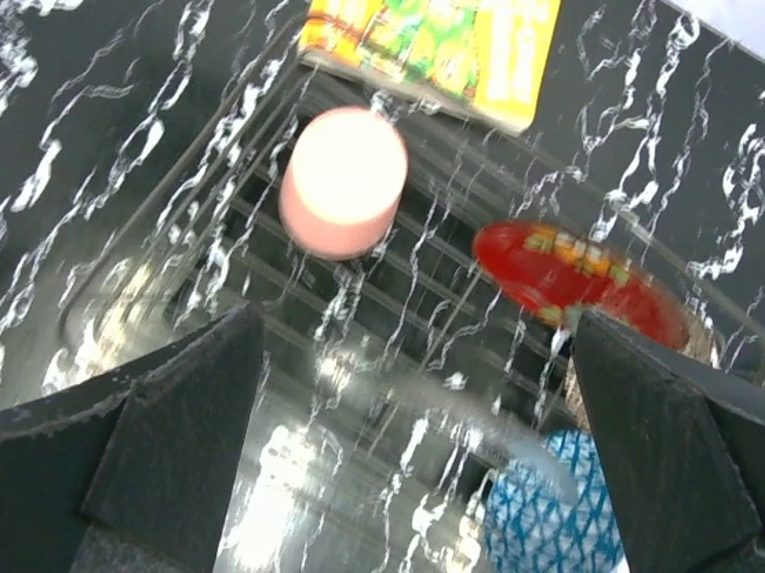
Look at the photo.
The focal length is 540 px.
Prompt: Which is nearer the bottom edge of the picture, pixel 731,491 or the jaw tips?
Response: Pixel 731,491 is closer to the bottom edge than the jaw tips.

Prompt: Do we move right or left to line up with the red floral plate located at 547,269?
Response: For the red floral plate located at 547,269, it's right.

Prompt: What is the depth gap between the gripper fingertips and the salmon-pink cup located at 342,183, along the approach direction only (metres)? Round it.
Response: Estimated 0.13 m.

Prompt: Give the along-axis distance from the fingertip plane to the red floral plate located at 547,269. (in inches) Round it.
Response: Approx. 6 in.

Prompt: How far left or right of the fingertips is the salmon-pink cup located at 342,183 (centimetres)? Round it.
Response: 4 cm left to line up with the salmon-pink cup located at 342,183.

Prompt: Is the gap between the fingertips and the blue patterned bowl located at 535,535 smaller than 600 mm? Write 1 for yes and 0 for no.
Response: 1

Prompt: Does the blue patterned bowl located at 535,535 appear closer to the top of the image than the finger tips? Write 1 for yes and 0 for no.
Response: 0.

